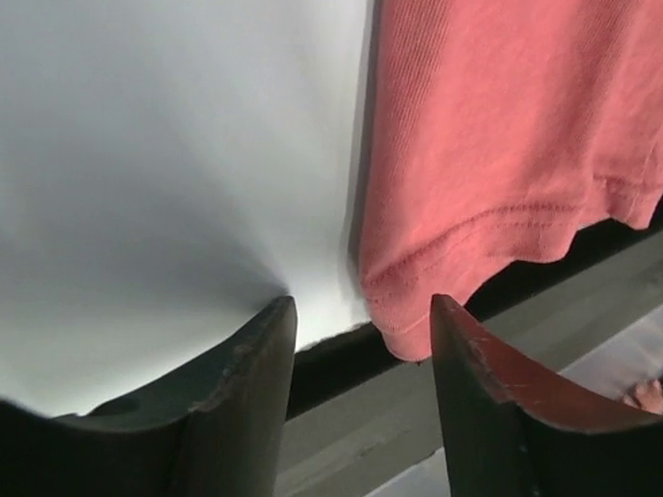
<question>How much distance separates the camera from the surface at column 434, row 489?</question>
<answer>Close to 367 millimetres.</answer>
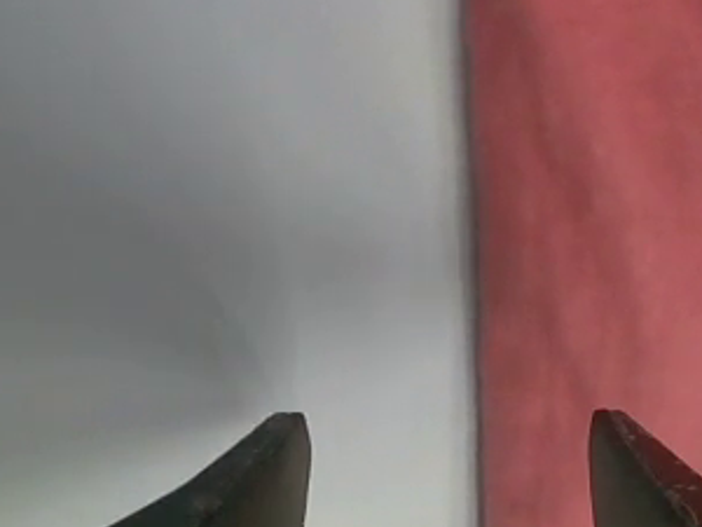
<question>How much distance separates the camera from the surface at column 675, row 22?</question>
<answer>Close to 147 millimetres.</answer>
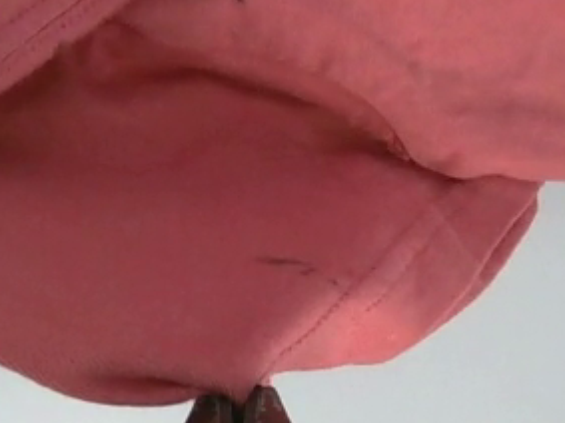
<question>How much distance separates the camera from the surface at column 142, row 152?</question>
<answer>Close to 228 millimetres.</answer>
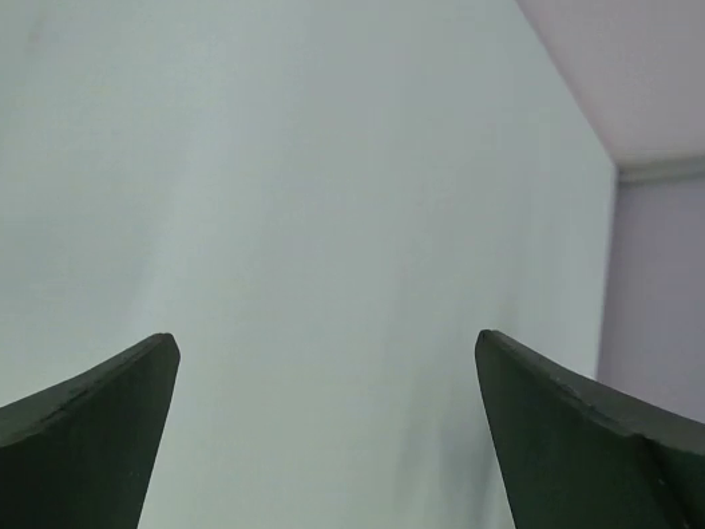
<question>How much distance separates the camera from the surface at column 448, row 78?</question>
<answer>Close to 501 millimetres.</answer>
